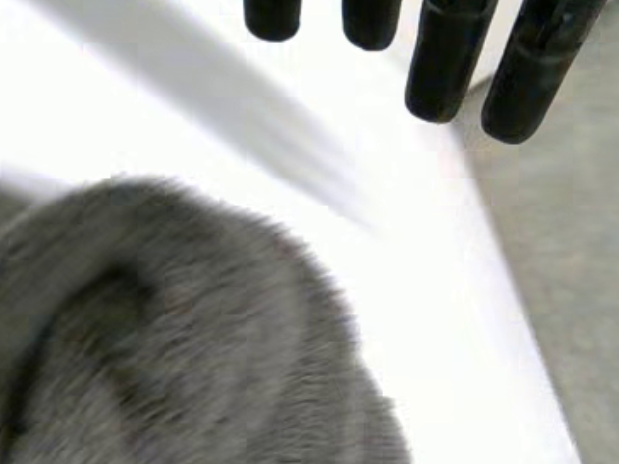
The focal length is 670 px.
Distance between the surface at (x=543, y=284) and the surface at (x=323, y=65) please
A: 149.8 cm B: 91.7 cm C: 34.4 cm D: 56.2 cm
Answer: C
Order the surface at (x=332, y=90) and the surface at (x=354, y=218) by distance to the camera: which is closest?
A: the surface at (x=354, y=218) B: the surface at (x=332, y=90)
Answer: A
Please report the distance between the lens and the surface at (x=386, y=255).
A: 26.6 cm B: 50.1 cm C: 14.1 cm
Answer: B
If I drew a straight line from the surface at (x=354, y=218) to the surface at (x=332, y=90), how long would it be?
A: 9.4 cm B: 15.2 cm C: 5.8 cm D: 24.7 cm
Answer: B
